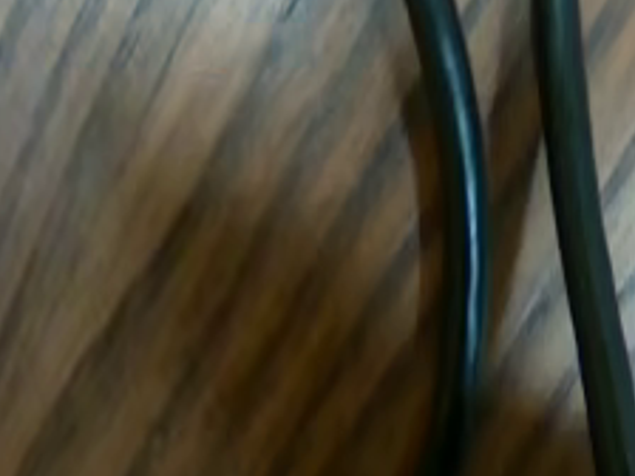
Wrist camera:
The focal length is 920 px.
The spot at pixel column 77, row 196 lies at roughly 9.5 centimetres from the camera.
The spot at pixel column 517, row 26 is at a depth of 9.0 centimetres.
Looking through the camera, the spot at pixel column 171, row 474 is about 10.0 centimetres away.
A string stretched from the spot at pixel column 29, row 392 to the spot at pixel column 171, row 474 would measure 1.6 centimetres.
